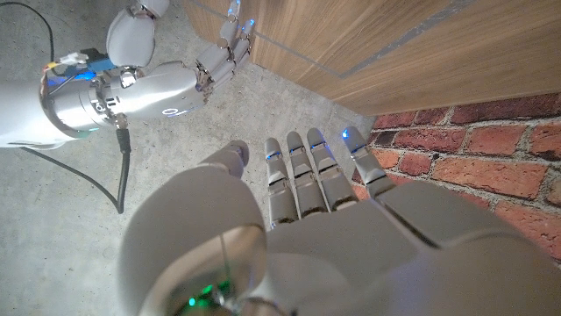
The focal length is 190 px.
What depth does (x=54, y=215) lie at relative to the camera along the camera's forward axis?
0.694m

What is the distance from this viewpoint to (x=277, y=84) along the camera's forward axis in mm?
771

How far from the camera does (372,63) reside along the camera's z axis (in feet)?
1.487

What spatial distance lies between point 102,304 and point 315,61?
1.094 metres

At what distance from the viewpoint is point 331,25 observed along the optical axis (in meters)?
0.389

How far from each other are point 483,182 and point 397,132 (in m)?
0.279

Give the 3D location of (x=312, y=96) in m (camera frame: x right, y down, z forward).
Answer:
(0.147, -0.250, 0.792)

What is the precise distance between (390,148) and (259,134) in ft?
1.532

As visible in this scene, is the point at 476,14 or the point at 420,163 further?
the point at 420,163

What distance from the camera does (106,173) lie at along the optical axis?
2.300 ft

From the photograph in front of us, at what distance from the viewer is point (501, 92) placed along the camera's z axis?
378mm

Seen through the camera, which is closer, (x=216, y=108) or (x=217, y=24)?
(x=217, y=24)

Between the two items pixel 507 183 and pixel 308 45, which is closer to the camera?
pixel 507 183

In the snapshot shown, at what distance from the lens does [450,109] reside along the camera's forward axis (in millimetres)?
495

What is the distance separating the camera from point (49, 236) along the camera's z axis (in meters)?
0.697

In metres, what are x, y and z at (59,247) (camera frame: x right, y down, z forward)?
(-0.784, 0.281, 0.705)

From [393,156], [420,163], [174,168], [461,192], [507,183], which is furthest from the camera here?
[174,168]

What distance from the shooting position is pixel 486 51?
0.307 metres

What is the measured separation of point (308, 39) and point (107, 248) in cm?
94.0

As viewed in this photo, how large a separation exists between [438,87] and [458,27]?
0.185m

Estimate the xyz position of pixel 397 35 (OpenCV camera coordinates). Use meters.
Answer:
(0.215, -0.207, 0.345)

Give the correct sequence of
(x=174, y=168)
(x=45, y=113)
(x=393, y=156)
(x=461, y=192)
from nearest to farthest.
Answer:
1. (x=45, y=113)
2. (x=461, y=192)
3. (x=393, y=156)
4. (x=174, y=168)

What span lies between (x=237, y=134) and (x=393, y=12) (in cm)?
57.9
